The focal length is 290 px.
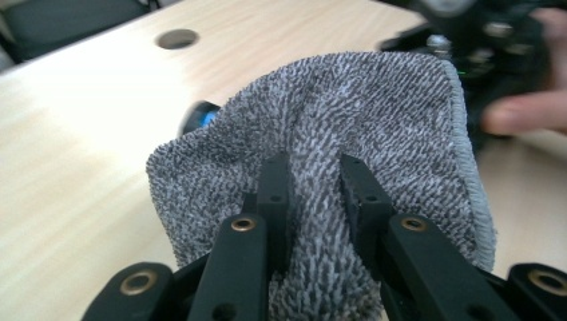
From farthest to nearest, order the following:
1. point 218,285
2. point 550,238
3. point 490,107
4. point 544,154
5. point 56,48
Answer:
1. point 56,48
2. point 544,154
3. point 550,238
4. point 490,107
5. point 218,285

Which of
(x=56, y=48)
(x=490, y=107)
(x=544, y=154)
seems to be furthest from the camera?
(x=56, y=48)

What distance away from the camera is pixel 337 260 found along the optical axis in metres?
0.076

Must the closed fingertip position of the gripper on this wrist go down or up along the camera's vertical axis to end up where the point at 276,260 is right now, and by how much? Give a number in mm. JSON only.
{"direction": "down", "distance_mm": 19}

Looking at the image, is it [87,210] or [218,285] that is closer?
[218,285]

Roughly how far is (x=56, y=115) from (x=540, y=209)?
0.402 meters

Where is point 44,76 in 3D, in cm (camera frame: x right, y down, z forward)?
(-24.8, -8.7, 29.9)

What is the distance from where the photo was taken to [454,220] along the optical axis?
8.5cm

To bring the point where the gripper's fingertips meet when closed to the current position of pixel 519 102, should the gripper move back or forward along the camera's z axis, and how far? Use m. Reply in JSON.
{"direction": "forward", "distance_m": 0.038}

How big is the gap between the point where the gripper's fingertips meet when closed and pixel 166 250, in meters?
0.121

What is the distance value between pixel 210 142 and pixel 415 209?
0.083m

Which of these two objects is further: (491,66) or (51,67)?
(51,67)

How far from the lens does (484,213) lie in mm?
85

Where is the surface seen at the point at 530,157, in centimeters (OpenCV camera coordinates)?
(20.4, -0.3, 23.8)

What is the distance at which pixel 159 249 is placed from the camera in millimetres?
185

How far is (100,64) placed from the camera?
31.5 cm

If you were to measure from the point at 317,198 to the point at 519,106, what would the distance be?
0.135 m

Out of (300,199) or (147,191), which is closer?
(300,199)

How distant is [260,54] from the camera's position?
33.2 cm

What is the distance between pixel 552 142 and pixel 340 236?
27.9cm

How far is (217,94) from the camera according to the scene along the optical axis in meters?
0.285

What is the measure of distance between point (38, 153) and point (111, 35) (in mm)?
194

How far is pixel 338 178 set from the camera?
0.091 meters

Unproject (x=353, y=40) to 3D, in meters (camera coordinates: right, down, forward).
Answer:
(0.086, -0.148, 0.356)

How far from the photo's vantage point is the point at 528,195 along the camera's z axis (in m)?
0.214

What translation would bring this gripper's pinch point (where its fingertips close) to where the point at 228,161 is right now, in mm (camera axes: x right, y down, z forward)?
(-33, -7, 10)

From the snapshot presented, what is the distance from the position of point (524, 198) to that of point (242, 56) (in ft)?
0.959
